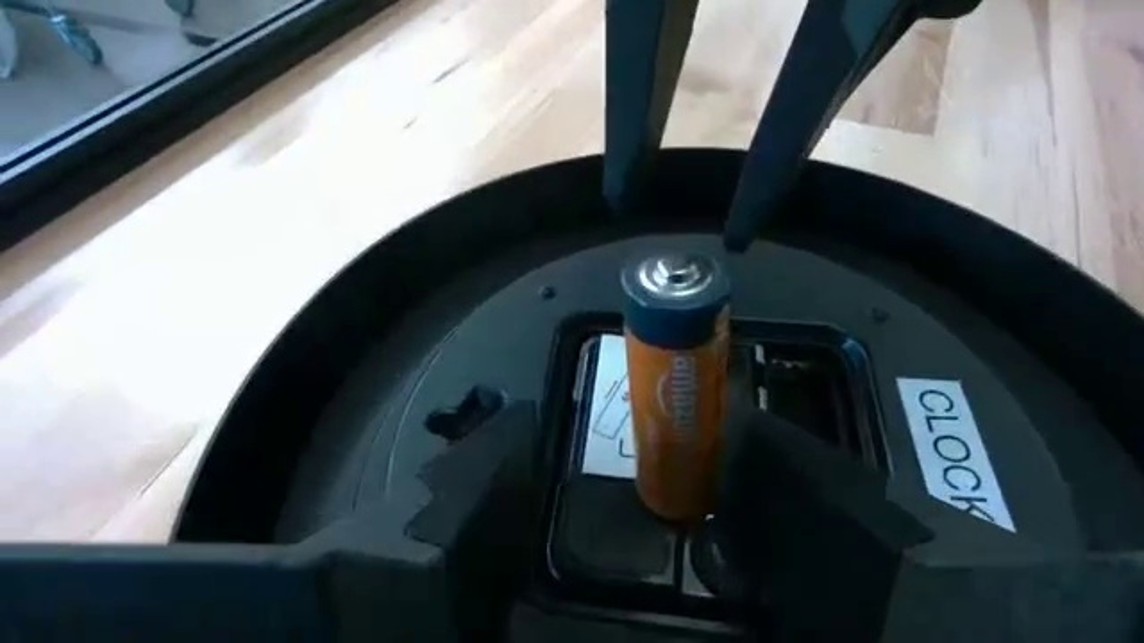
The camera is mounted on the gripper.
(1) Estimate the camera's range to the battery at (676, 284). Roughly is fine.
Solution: 7 centimetres
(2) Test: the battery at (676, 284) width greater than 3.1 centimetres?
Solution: nope
